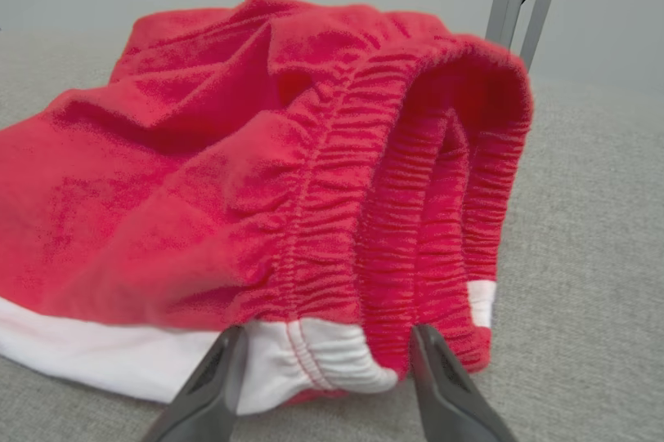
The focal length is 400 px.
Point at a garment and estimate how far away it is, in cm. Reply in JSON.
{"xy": [262, 186], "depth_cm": 9.6}
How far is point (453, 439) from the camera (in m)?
0.075
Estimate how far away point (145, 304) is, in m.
0.111
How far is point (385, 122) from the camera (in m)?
0.091
